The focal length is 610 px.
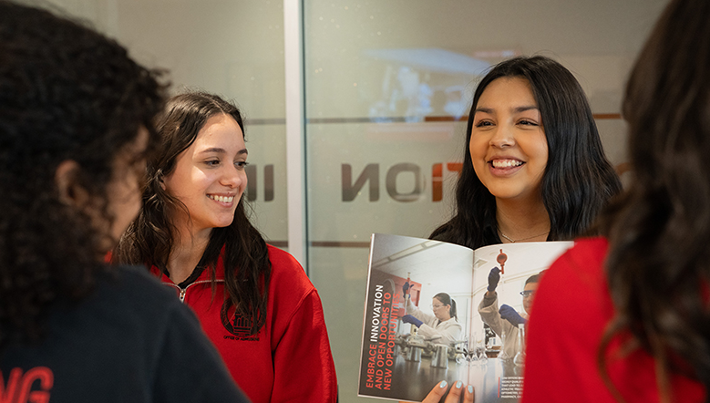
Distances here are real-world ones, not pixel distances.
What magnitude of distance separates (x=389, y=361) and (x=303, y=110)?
1.66 m

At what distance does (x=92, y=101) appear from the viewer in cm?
65

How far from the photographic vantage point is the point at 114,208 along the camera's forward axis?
713mm

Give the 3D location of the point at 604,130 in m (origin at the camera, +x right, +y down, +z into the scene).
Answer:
(1.03, -0.29, 2.54)

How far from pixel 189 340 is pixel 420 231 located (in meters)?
2.08

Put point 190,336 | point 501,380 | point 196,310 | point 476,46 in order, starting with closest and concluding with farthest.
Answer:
point 190,336
point 501,380
point 196,310
point 476,46

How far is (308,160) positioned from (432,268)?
1.52 metres

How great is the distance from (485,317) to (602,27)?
1.73 m

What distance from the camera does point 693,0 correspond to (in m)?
0.55

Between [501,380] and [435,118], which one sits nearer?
[501,380]

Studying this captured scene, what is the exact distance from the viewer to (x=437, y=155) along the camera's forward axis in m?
2.67

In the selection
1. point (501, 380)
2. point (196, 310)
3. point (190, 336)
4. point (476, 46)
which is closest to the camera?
point (190, 336)

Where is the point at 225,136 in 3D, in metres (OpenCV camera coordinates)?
(-0.38, -0.19, 1.76)

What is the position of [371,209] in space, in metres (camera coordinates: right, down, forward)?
(0.07, 0.03, 2.74)

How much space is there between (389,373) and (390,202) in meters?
1.48

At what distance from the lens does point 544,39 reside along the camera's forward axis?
2.54 meters

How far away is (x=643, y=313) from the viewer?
0.55 meters

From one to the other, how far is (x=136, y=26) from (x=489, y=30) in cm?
162

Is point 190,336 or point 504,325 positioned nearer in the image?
point 190,336

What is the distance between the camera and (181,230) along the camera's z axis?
1777 millimetres

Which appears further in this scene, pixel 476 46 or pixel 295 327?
pixel 476 46

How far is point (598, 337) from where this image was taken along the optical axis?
0.59 meters

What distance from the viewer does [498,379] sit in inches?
49.3
